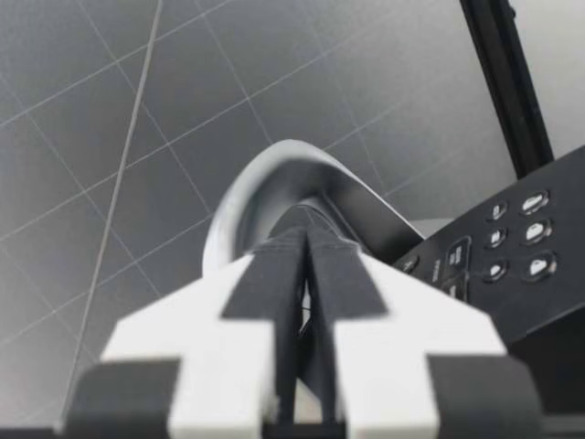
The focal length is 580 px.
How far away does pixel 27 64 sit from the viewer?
0.884 ft

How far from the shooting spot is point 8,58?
26.6 centimetres

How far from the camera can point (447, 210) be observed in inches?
14.34

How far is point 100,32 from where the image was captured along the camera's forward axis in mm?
275

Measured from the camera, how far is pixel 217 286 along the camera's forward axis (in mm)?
82

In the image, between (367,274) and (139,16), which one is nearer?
(367,274)

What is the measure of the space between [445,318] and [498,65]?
0.302 meters

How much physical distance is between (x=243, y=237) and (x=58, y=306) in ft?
0.628

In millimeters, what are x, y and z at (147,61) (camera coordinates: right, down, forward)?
(-80, -76, 285)

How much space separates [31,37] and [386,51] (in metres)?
0.179

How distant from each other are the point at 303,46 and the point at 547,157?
0.542ft

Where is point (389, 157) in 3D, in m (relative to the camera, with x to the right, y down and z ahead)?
(0.046, -0.034, 0.342)

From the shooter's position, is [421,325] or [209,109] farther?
[209,109]

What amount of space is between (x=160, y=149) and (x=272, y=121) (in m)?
0.061

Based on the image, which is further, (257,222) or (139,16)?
(139,16)

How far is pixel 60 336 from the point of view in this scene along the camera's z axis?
31.1 cm

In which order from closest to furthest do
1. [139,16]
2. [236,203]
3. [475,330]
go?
[475,330] → [236,203] → [139,16]

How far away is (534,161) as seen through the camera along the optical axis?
358 millimetres

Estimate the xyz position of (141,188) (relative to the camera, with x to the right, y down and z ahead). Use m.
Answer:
(-0.088, -0.014, 0.302)

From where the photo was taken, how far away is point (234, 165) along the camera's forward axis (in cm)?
31.5

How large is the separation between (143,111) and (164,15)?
48 millimetres

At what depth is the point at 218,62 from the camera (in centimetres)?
29.6

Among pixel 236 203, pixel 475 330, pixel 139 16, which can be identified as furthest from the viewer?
pixel 139 16
